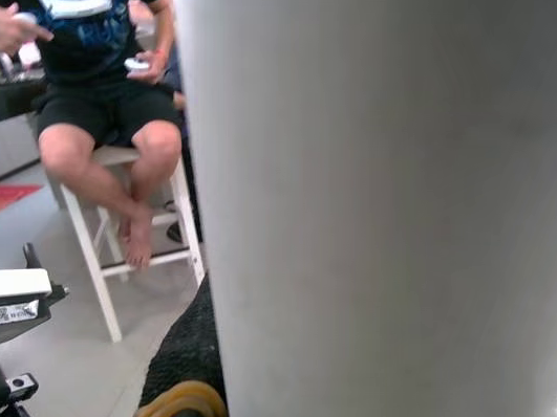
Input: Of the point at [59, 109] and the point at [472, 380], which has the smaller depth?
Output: the point at [472, 380]
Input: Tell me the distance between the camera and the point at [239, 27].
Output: 5.2 cm
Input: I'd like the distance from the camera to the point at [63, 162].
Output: 103.4 cm
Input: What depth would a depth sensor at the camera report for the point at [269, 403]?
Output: 6.8 cm
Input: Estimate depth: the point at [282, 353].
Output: 6.5 cm
